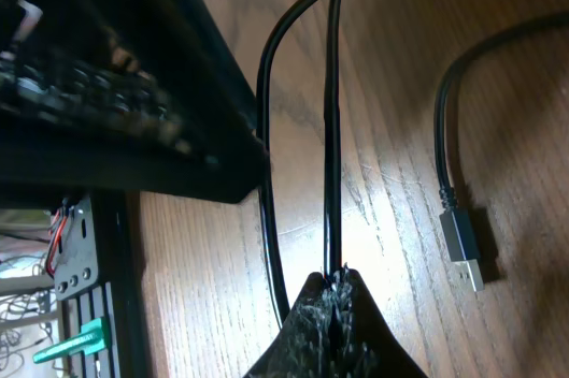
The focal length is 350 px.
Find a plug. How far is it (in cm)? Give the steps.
Position in the image: (455, 221)
Endpoints: (451, 208), (473, 289)
Size in pixels = √((473 − 451)² + (289 − 208)²) = 84 px
True size ≈ 3.6 cm
Depth = focal length × true size ÷ size in pixels = 350 × 3.6 ÷ 84 = 15.0 cm
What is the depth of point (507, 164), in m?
0.14
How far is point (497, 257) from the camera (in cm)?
14.2
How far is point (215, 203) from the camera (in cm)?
23.6
